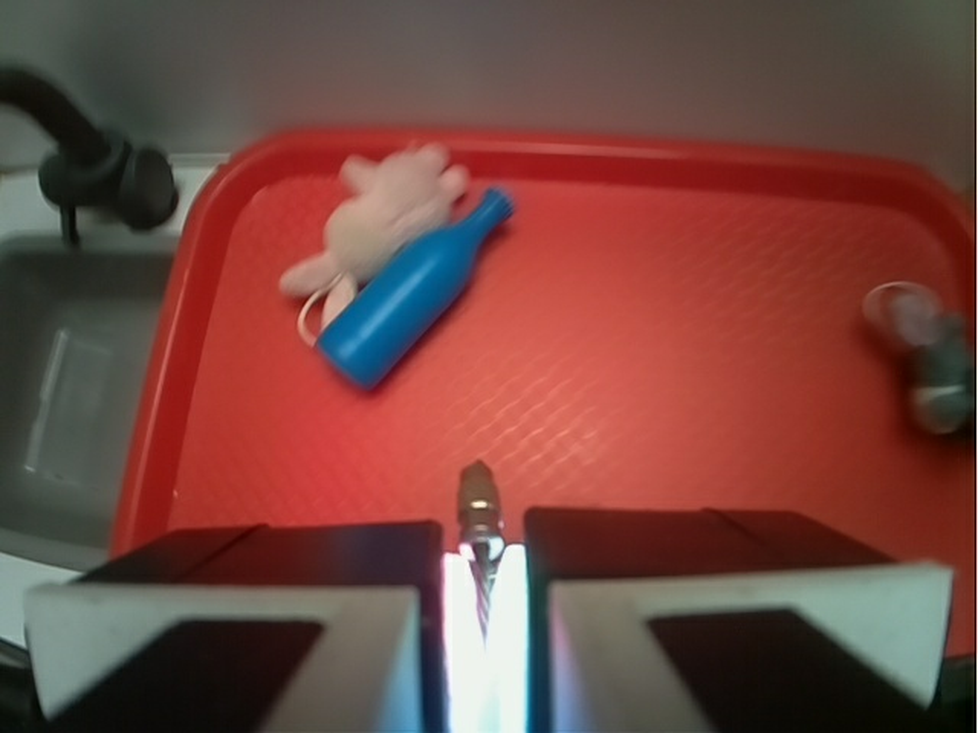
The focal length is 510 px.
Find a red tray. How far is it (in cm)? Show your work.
Location: (657, 344)
Edges: (162, 316), (903, 404)
Size in the image = √((903 - 162)² + (404 - 316)²) = 746 px
True size ≈ 36.7 cm
Depth = focal length · true size / size in the image = 510 · 36.7 / 746 = 25.1 cm
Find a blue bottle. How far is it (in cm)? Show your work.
Location: (422, 281)
Edges: (340, 368), (506, 194)
Size in the image = √((506 - 340)² + (368 - 194)²) = 240 px
True size ≈ 11.9 cm
Depth = focal length · true size / size in the image = 510 · 11.9 / 240 = 25.3 cm
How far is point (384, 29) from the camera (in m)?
0.235
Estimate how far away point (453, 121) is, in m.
0.276
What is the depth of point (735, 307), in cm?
24.3
